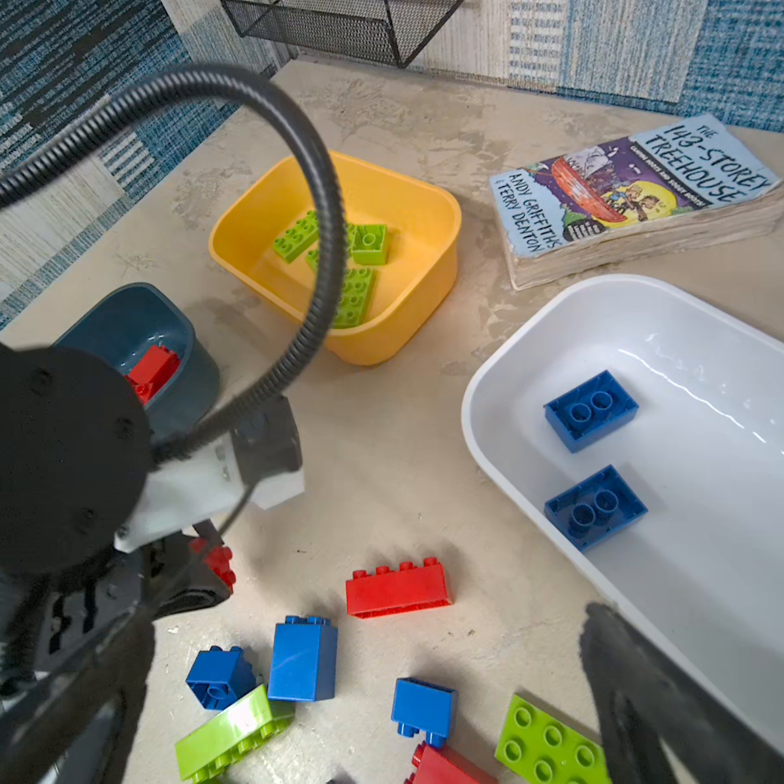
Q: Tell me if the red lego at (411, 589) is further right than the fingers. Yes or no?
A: Yes.
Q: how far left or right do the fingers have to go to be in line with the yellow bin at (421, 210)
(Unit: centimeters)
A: Right 4.7 cm.
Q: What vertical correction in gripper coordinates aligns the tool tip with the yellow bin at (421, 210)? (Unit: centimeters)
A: Up 4.2 cm.
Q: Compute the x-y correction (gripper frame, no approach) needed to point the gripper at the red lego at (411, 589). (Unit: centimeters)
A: Right 2.7 cm and down 14.6 cm.
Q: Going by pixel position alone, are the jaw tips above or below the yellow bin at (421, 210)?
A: Below.
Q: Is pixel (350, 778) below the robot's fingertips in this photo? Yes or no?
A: Yes.
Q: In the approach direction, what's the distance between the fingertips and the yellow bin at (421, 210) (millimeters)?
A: About 386 mm.
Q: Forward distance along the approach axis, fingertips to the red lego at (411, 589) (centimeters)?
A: About 13.8 cm.
